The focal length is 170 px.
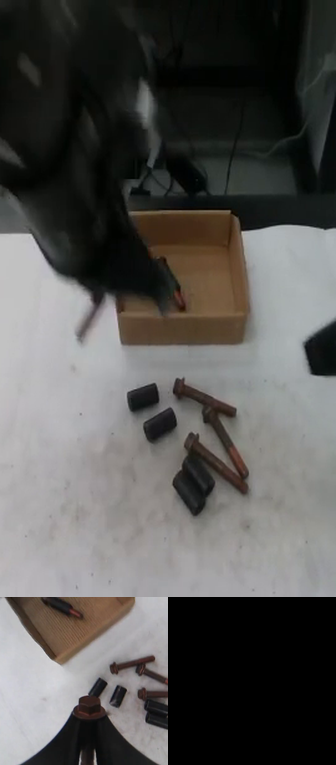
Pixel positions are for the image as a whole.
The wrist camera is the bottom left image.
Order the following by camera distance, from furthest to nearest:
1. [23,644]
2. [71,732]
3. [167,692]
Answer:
[23,644] > [167,692] > [71,732]

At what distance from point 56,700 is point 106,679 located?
3.77 inches

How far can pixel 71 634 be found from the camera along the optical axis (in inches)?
12.20

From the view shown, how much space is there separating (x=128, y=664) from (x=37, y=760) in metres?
0.25

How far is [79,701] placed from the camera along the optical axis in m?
0.11

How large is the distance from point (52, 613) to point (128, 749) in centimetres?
29.7

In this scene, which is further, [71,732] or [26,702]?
[26,702]

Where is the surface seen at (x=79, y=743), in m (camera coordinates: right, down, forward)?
(-0.002, 0.036, 0.101)

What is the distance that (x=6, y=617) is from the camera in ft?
1.07

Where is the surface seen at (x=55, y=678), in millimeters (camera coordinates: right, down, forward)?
(-51, -4, 310)

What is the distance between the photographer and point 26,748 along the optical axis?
0.30 m

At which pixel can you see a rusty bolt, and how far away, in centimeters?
[89,706], 10.2 centimeters

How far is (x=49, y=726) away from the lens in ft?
1.00

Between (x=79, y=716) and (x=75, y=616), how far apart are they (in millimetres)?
239

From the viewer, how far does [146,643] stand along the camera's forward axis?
299 millimetres

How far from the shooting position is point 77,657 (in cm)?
30.9

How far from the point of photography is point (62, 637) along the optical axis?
1.020ft

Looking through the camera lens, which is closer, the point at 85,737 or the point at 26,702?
the point at 85,737
